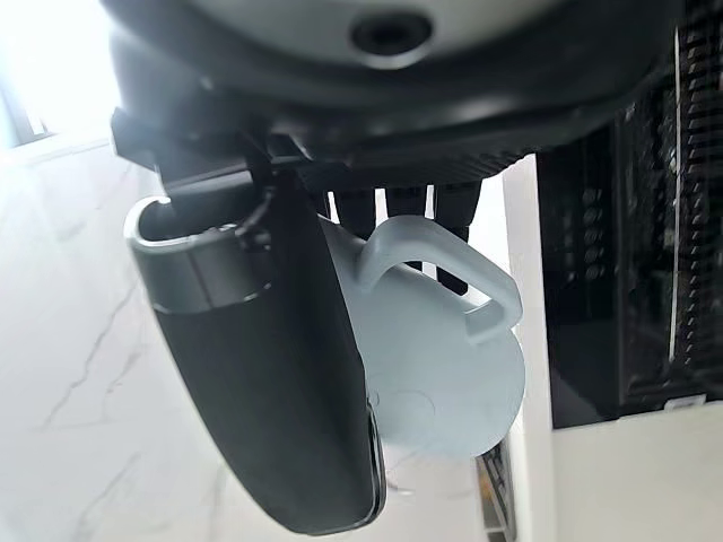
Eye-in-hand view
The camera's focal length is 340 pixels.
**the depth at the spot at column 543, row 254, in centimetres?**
About 43.5 centimeters

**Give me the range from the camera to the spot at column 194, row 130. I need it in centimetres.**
About 5.3 centimeters

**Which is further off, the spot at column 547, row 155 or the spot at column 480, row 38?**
The spot at column 547, row 155

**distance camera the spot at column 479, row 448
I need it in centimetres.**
About 12.5 centimeters

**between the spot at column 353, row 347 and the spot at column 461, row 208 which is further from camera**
The spot at column 461, row 208

